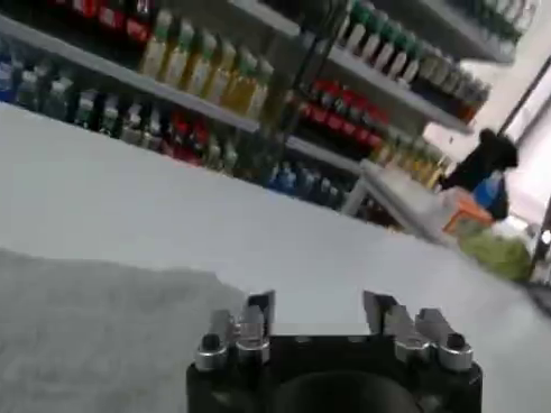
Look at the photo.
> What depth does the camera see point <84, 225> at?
About 0.37 meters.
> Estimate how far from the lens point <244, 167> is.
About 1.44 meters.
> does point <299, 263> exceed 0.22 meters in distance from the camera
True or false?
True.
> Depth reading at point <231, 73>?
About 1.30 meters.
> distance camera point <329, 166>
About 1.75 meters.
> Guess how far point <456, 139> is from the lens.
About 1.82 meters.
